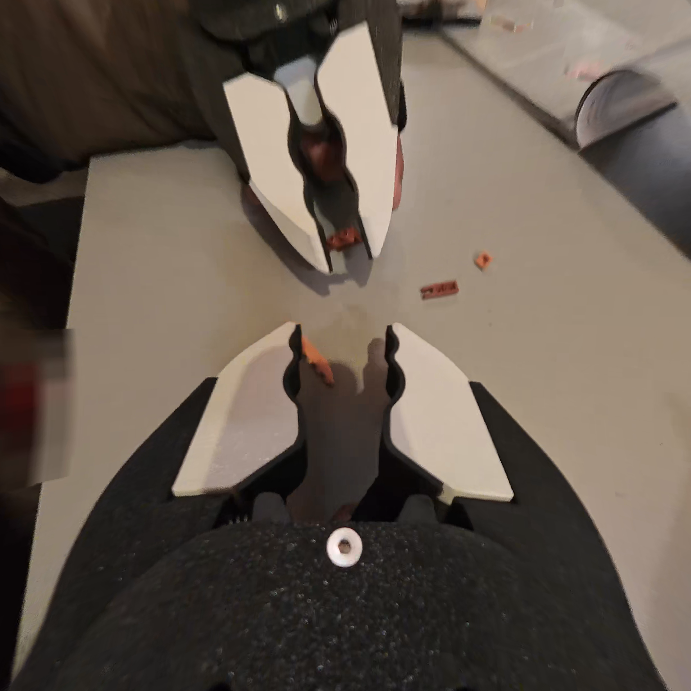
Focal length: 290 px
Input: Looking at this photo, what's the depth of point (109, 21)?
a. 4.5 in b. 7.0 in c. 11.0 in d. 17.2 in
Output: b
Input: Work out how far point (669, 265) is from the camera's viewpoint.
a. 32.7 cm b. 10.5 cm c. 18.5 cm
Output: c
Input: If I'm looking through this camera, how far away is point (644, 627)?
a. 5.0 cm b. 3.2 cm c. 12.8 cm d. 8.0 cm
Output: c
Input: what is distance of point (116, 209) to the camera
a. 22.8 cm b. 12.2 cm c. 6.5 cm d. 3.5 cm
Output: a
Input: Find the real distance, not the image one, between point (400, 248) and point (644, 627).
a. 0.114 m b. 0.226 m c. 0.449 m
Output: b
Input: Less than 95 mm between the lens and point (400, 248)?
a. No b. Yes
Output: a
